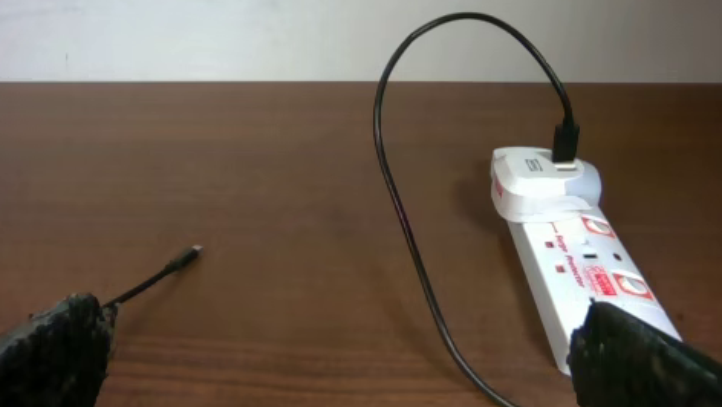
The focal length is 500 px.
Operator: I need the approach-axis distance from the fingertips to the strip. Use a full sentence.
Robot: The forward offset of the strip from the gripper's fingertips along the gripper's pointing direction is 19.1 centimetres.
Operator: The gripper needs to line up with the strip; what side-to-side move does that take? Use a full sentence.
Robot: Measured left/right from the fingertips, the strip sits 14.7 centimetres right.
